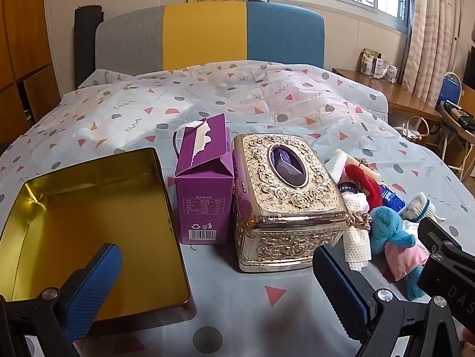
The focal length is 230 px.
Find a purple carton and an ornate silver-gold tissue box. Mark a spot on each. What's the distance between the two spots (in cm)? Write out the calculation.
Purple carton: at (204, 162), depth ≈ 24.1 cm
Ornate silver-gold tissue box: at (289, 206), depth ≈ 22.1 cm
Gap across the image ≈ 9.7 cm
Depth gap = 24.1 - 22.1 = 2.0 cm
Straight-line distance = √(gap across the image² + depth gap²) = √(9.7² + 2.0²) = 9.9 cm
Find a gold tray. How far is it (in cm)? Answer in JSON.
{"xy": [72, 210], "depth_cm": 34.2}
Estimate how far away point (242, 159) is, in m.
0.28
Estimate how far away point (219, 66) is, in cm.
91.2
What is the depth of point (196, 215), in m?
0.26
